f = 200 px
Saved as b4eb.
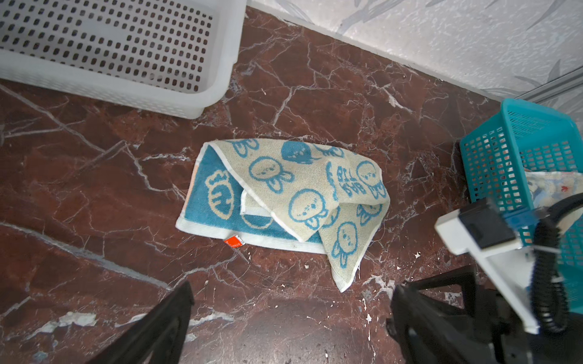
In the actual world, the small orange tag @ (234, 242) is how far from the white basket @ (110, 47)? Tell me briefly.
29.8 cm or so.
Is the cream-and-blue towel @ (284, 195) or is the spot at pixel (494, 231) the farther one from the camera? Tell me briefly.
Farther: the cream-and-blue towel @ (284, 195)
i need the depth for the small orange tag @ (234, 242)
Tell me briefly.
Estimated at 27.1 cm.
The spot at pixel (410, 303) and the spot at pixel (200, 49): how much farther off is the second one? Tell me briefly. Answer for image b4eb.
23.6 cm more distance.
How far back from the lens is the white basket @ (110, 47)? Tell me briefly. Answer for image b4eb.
Depth: 27.6 cm.
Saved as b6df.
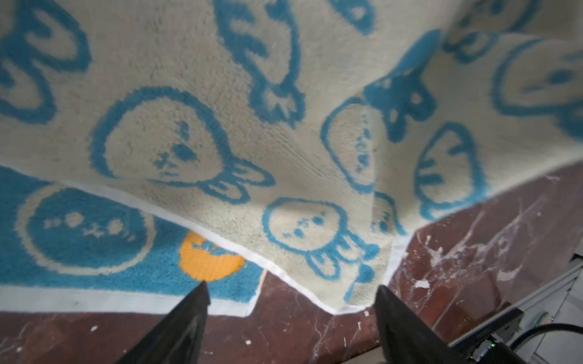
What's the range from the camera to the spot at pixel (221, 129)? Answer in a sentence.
The spot at pixel (221, 129) sits about 10.1 cm away.
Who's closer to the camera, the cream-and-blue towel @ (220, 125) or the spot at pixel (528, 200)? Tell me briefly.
the cream-and-blue towel @ (220, 125)
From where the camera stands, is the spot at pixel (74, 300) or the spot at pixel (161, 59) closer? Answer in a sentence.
That's the spot at pixel (161, 59).
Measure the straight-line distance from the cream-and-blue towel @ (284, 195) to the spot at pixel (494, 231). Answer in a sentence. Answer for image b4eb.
My estimate is 20.2 cm.
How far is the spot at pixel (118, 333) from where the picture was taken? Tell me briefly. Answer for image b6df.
12.0 cm.
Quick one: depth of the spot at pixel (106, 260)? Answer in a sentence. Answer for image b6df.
I'd estimate 10.5 cm.
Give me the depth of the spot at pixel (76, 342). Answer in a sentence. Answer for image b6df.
That's 11.3 cm.
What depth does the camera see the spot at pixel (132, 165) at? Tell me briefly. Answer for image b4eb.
Close to 26.2 cm.
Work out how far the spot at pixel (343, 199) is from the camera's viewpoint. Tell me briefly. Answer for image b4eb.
About 30.1 cm from the camera.
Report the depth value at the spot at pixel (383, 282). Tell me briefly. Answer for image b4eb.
About 34.1 cm from the camera.
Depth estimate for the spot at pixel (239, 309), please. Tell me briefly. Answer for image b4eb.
Maybe 26.6 cm.
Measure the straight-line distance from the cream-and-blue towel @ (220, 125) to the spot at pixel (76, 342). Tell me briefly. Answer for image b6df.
Best guess: 13.9 cm.
